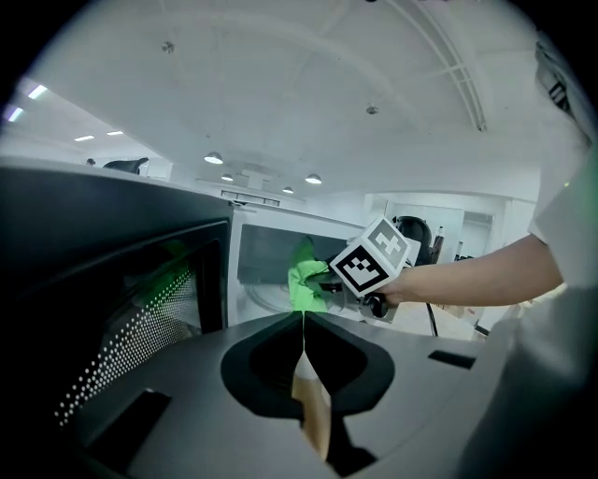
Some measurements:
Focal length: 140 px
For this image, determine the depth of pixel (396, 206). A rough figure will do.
462 cm

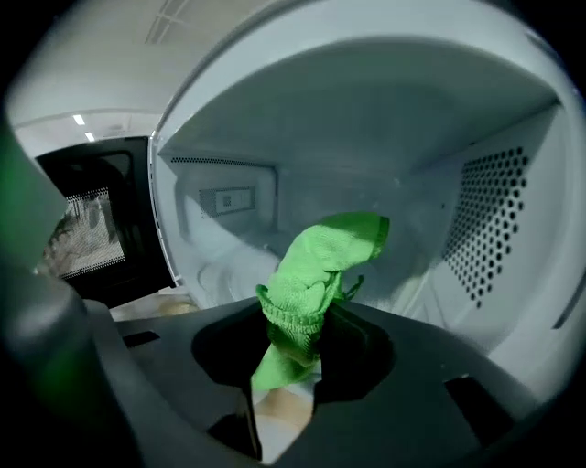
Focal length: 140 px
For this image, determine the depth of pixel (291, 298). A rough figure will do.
9 cm

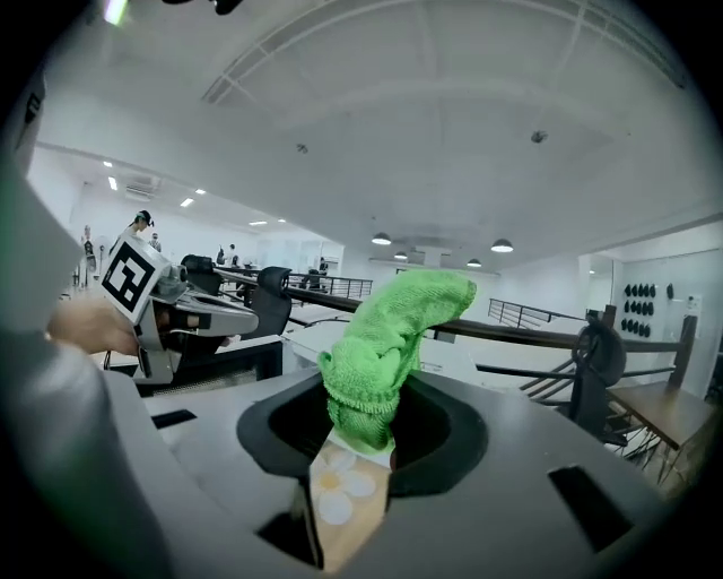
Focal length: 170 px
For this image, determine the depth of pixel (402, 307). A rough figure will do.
9 cm

